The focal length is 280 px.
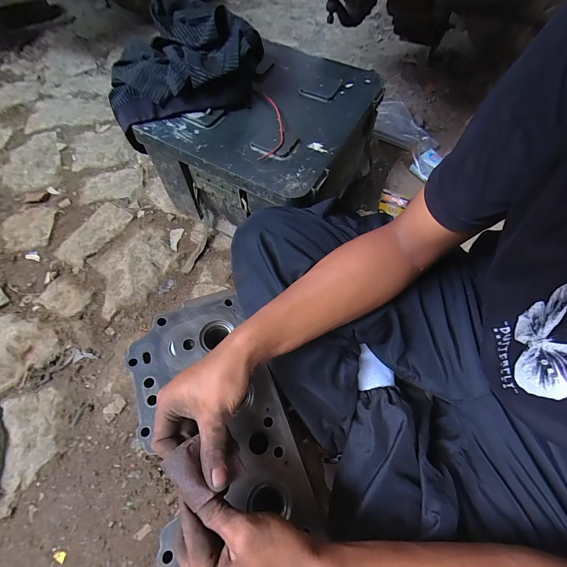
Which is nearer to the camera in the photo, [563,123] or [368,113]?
[563,123]

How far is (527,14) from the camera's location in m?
0.575

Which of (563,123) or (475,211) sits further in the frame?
(475,211)

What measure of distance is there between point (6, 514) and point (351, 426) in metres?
0.528

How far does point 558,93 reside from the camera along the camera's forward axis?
0.621 feet

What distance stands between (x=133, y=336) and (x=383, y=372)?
462mm

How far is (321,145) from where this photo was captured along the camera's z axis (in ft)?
1.591

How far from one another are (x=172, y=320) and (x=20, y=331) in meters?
0.372

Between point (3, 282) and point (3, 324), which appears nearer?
point (3, 324)

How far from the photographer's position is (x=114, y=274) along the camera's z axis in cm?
61.9

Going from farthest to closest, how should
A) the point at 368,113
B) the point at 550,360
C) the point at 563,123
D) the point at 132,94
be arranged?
the point at 368,113, the point at 132,94, the point at 550,360, the point at 563,123

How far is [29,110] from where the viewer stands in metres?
0.862

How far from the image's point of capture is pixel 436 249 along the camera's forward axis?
1.080 feet

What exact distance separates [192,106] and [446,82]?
0.902m

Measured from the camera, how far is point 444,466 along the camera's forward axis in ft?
1.144

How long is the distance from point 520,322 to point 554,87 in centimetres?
20.4

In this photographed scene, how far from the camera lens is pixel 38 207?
703mm

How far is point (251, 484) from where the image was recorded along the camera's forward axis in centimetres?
33.1

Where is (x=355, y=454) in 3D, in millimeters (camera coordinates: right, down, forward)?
(91, 219, 362)

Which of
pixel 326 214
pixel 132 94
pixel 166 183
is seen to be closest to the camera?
pixel 326 214

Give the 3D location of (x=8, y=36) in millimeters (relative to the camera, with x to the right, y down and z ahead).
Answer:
(-1016, -911, 1049)

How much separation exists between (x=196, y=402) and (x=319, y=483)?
0.314m

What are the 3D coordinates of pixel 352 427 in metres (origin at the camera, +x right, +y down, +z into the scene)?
(0.094, 0.197, 0.389)
